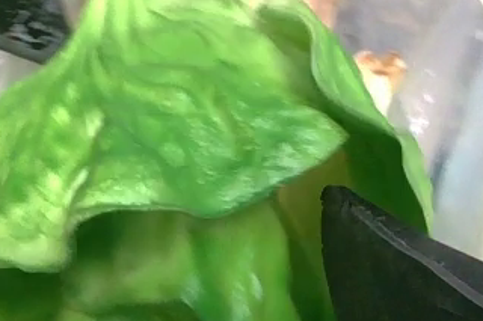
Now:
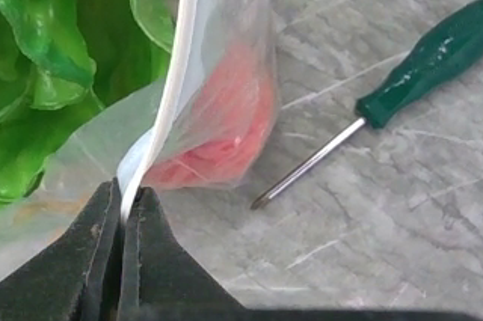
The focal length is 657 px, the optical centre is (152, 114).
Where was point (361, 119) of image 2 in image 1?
hidden
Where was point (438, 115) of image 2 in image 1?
hidden
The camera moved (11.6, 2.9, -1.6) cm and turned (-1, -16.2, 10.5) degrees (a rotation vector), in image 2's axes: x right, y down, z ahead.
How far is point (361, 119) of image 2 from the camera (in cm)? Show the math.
Same point in image 1: hidden, so can't triangulate
Depth by eye ~ 34.5 cm
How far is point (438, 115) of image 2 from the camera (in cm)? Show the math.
Same point in image 1: hidden, so can't triangulate
Depth by eye ~ 34.6 cm
